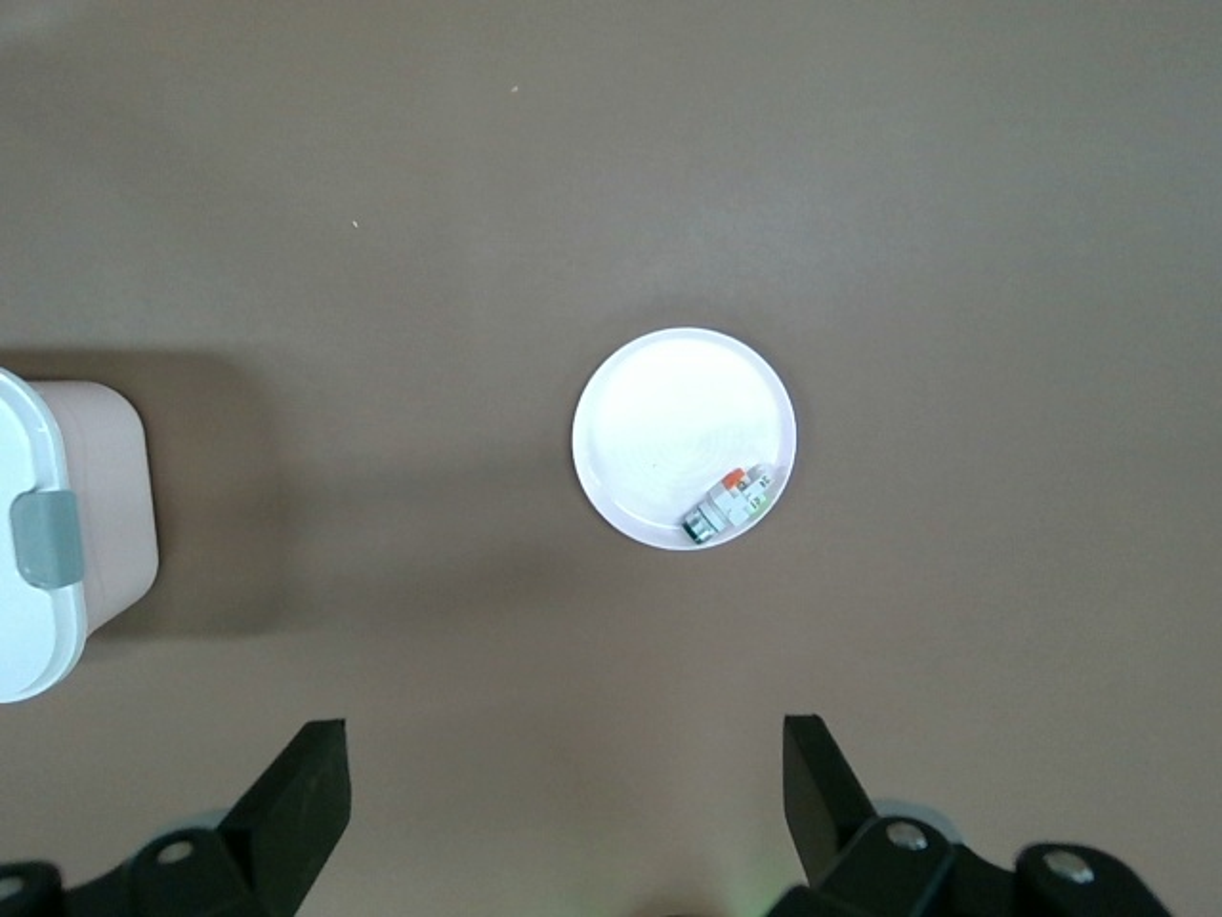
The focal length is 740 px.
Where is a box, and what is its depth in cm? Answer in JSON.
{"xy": [48, 535], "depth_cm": 48.5}
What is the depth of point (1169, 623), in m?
0.649
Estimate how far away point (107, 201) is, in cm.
59.7
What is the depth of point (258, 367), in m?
0.619
